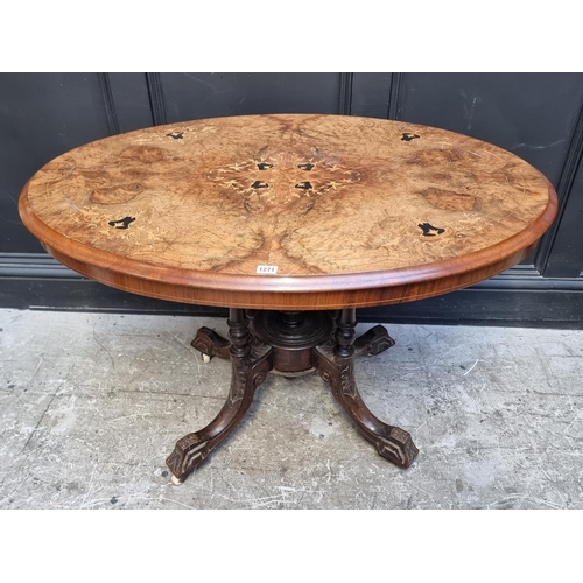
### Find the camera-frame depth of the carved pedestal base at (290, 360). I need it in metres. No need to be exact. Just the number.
2.02

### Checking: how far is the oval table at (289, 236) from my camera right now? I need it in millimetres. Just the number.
1496

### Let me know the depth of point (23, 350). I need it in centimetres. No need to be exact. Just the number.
234

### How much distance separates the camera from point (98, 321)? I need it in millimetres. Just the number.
2488

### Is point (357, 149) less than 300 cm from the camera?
Yes

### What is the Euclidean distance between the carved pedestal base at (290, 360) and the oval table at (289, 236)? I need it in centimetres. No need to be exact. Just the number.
60

